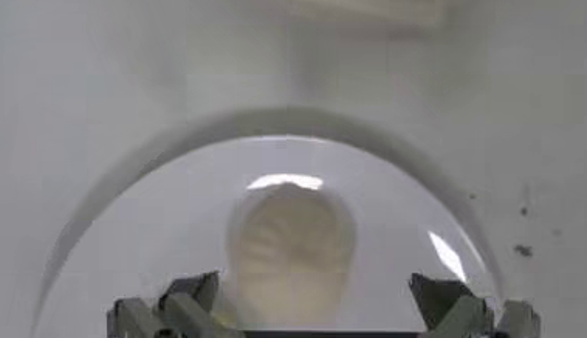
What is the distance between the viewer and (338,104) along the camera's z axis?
0.376 meters

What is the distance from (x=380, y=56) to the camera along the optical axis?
1.260ft

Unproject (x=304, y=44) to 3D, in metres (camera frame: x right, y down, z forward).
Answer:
(0.008, -0.093, 0.376)

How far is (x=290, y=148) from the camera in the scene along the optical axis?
13.39 inches

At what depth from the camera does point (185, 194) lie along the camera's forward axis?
33.4 cm

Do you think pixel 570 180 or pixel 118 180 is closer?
pixel 118 180

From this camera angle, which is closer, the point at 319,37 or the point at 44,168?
the point at 44,168

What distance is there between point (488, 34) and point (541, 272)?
187 mm

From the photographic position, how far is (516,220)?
386 millimetres

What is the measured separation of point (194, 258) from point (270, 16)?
18.3cm

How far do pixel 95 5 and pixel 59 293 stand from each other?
0.652 ft

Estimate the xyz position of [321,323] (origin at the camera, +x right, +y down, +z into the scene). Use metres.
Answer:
(0.019, 0.107, 0.354)

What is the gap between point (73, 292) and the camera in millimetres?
316

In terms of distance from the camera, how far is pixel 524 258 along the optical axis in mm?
384

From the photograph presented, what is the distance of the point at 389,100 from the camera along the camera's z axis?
0.382 metres

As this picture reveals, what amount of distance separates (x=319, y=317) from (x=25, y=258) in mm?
202
